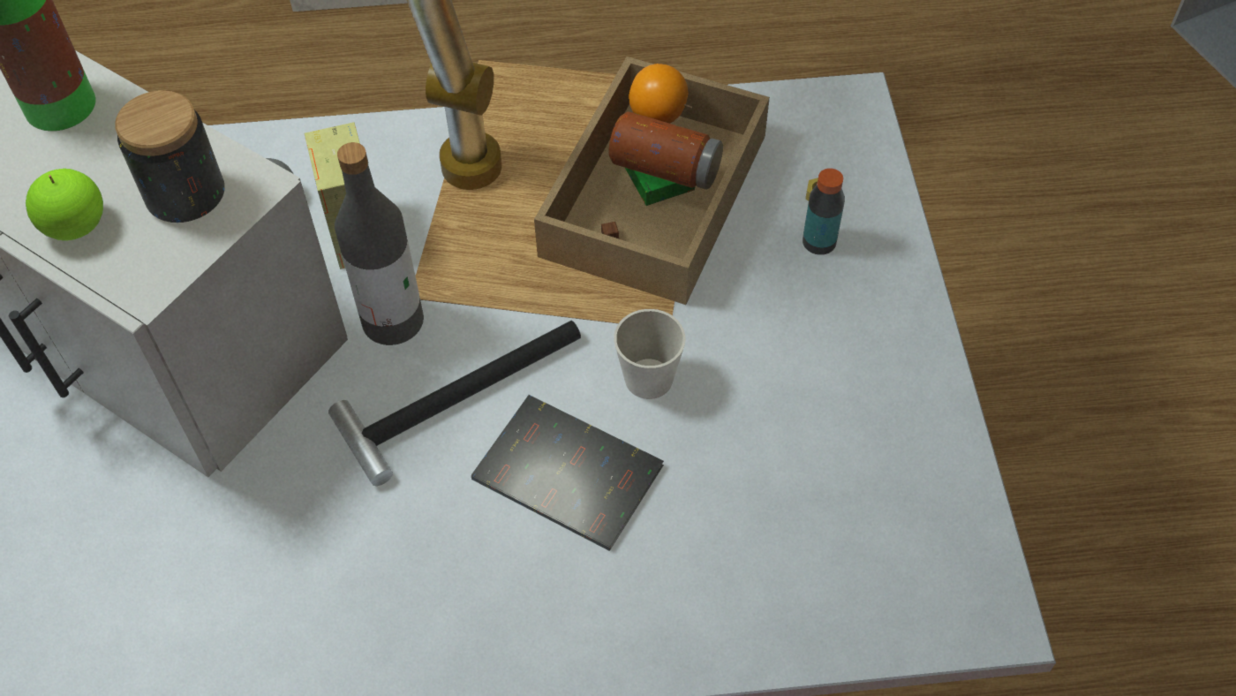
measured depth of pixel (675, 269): 165 centimetres
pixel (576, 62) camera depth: 299 centimetres
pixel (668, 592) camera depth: 149 centimetres
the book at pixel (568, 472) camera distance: 156 centimetres
